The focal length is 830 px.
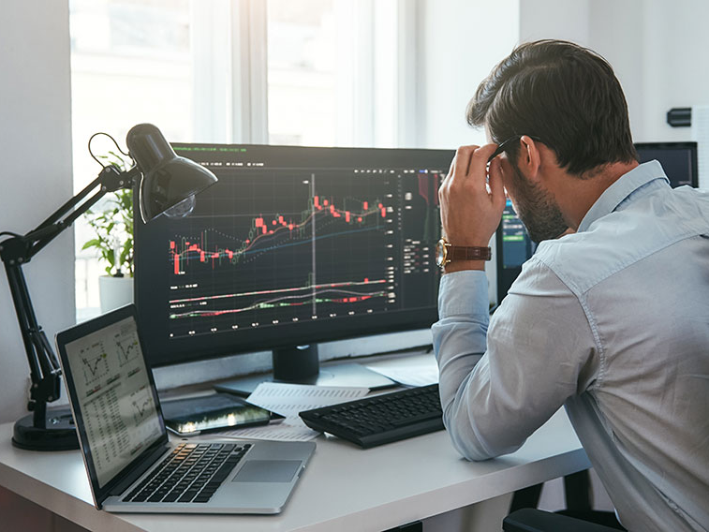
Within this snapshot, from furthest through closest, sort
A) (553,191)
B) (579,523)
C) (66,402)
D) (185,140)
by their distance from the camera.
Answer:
(185,140) → (66,402) → (553,191) → (579,523)

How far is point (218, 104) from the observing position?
204 cm

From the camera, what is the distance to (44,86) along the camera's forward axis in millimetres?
1476

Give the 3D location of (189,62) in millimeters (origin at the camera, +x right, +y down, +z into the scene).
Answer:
(-397, -492, 2020)

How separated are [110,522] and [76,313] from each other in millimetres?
710

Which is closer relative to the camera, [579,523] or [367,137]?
[579,523]

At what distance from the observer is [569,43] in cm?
126

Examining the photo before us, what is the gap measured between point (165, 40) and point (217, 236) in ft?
2.36

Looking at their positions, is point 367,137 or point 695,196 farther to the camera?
point 367,137

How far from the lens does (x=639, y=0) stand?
2.51 m

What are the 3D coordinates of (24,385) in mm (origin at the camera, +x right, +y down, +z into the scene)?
(-580, 210, 1483)

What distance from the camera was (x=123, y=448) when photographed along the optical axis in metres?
1.11

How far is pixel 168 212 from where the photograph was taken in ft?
3.99

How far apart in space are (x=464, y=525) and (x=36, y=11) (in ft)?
4.93

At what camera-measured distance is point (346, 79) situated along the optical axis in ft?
7.82

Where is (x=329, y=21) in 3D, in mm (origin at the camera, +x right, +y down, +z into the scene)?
(-70, -688, 2334)

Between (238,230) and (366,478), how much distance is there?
0.59 m

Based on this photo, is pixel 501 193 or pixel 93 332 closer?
pixel 93 332

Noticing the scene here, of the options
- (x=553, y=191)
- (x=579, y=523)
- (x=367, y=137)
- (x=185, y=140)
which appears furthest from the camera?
(x=367, y=137)

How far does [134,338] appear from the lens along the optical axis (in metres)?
1.28

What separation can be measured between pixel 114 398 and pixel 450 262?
532 millimetres

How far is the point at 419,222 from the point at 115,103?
74 centimetres

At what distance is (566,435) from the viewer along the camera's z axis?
131 centimetres
